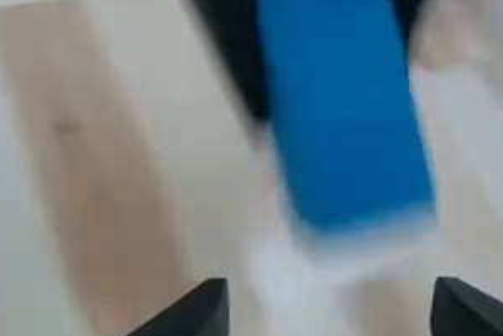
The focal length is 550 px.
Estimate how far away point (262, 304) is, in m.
0.20
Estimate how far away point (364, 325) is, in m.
0.21
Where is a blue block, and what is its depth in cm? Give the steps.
Location: (344, 108)
Edge pixels: (271, 103), (406, 75)
Apparent size = √((406 − 271)² + (103 − 75)²) = 138 px
Physical size ≈ 3.2 cm
Distance = focal length × physical size / apparent size = 550 × 3.2 / 138 = 12.8 cm
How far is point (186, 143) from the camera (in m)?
0.21
